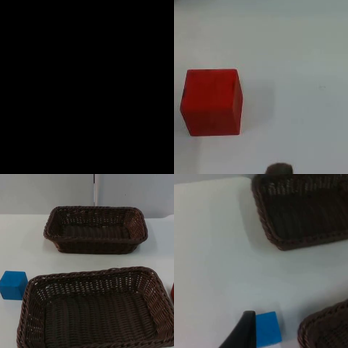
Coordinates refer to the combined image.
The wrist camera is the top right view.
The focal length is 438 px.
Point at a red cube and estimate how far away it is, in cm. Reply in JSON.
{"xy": [212, 101], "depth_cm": 40.7}
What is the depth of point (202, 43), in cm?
52.8
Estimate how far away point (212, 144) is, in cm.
43.8
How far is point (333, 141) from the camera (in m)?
0.437
